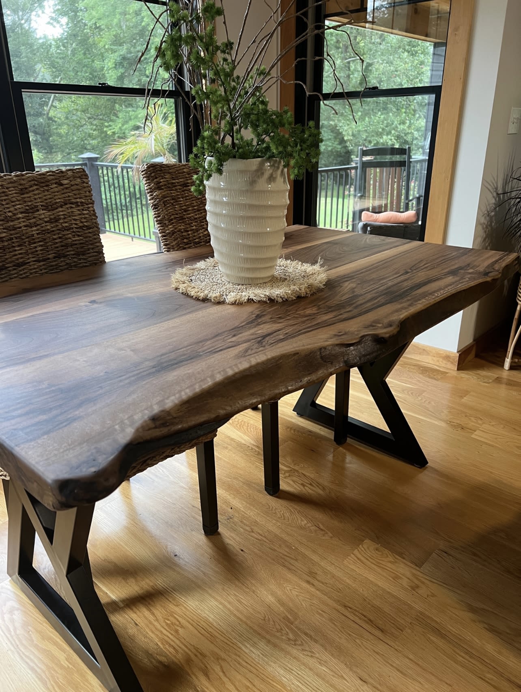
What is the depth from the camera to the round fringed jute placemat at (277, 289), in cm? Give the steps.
Opposite edges: (171, 280), (327, 280)
True span across the view: about 39.3 cm
Span in the image = 327 - 171 = 156 px
Focal length: about 530 px
Depth = focal length * true span / span in the image = 530 * 39.3 / 156 = 133.5 cm
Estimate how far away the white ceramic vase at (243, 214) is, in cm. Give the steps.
Opposite edges: (249, 159), (249, 284)
True span across the view: about 29.9 cm
Span in the image = 284 - 159 = 125 px
Depth = focal length * true span / span in the image = 530 * 29.9 / 125 = 126.8 cm
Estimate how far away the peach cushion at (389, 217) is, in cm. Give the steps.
Opposite edges: (361, 217), (417, 217)
True span across the view: about 29.3 cm
Span in the image = 417 - 361 = 56 px
Depth = focal length * true span / span in the image = 530 * 29.3 / 56 = 277.3 cm
